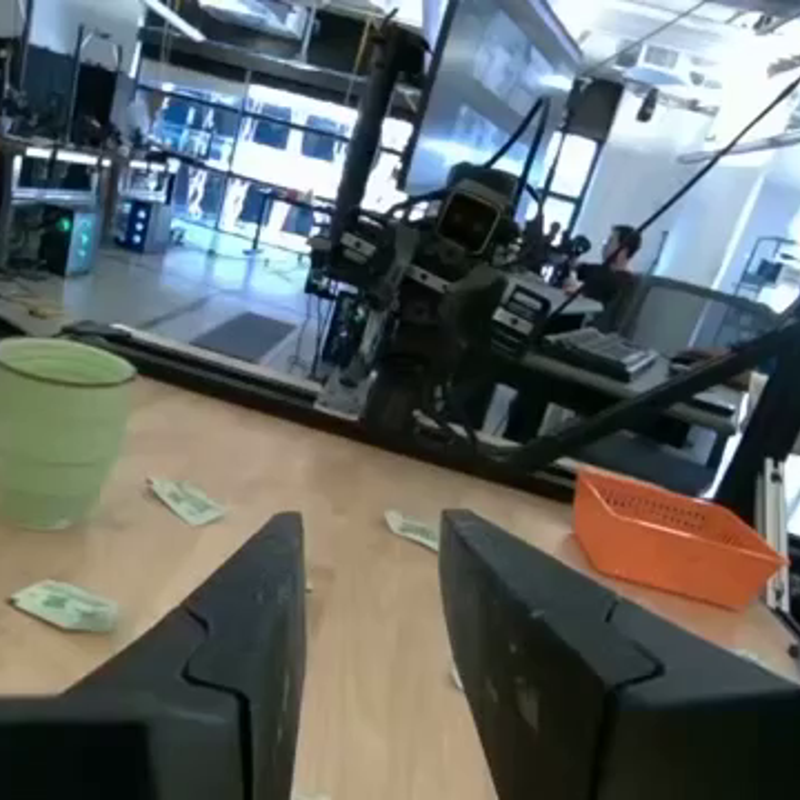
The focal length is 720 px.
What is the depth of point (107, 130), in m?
4.972
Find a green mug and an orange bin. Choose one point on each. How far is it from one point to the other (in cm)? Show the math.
Green mug: pixel (56, 398), depth ≈ 40.5 cm
Orange bin: pixel (663, 541), depth ≈ 57.9 cm
Offset in the image plane ≈ 44.5 cm
Depth offset = 57.9 - 40.5 = 17.4 cm
Distance = √(offset in the image plane² + depth offset²) = √(44.5² + 17.4²) = 47.8 cm
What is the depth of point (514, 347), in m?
0.598
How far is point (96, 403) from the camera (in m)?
0.417
